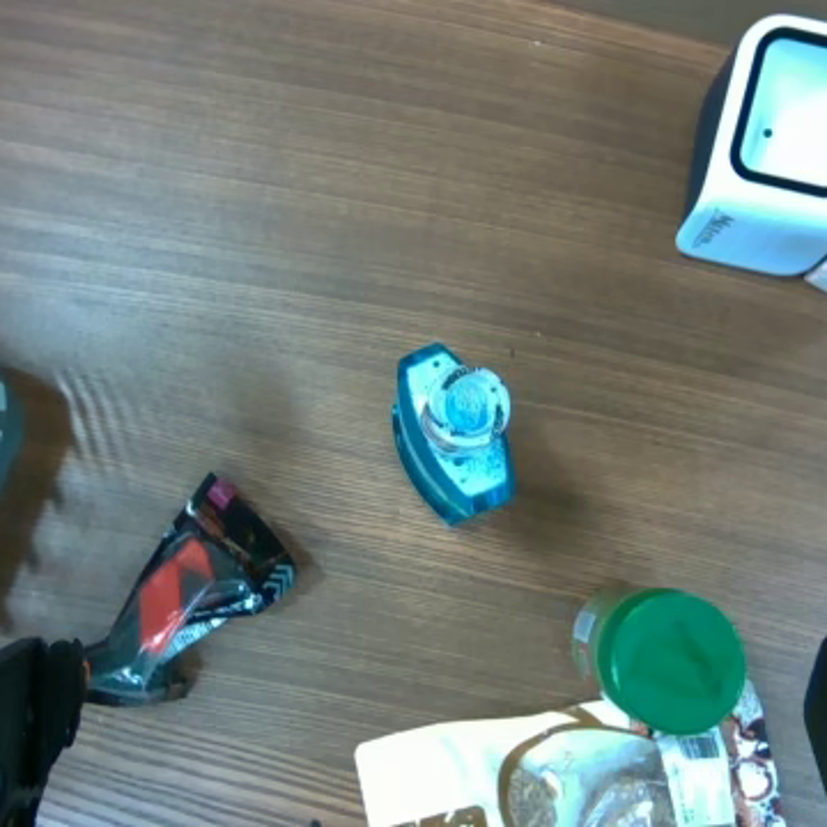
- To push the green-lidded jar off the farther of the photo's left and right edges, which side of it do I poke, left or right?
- right
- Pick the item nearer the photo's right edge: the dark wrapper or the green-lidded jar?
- the green-lidded jar
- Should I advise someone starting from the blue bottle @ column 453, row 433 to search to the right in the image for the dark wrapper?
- no
